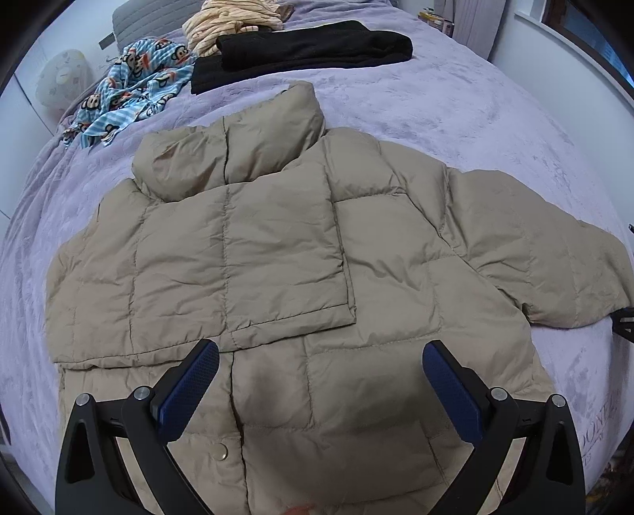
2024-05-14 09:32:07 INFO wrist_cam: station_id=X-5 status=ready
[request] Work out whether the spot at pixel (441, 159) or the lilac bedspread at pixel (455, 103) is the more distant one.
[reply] lilac bedspread at pixel (455, 103)
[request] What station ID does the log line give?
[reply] The log line gives the station ID as X-5.
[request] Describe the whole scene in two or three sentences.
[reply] A beige puffer jacket is spread out on a bed with a lilac cover, with one sleeve stretched out to the right and the other side folded over the front. Behind it lie a folded black item, a cream striped cloth and a crumpled blue patterned cloth. Two black gripper jaws with dark blue pads reach in from the bottom of the view.
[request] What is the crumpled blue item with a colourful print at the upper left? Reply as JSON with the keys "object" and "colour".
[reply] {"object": "patterned cloth or garment", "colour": "blue"}
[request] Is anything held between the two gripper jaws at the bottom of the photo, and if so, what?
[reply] No, the jaws are open and nothing is gripped between them.
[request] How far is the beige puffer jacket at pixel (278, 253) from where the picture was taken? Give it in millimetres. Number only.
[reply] 191
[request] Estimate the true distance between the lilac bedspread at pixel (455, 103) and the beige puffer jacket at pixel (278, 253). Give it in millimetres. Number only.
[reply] 395
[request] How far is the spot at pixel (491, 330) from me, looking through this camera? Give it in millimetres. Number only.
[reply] 145
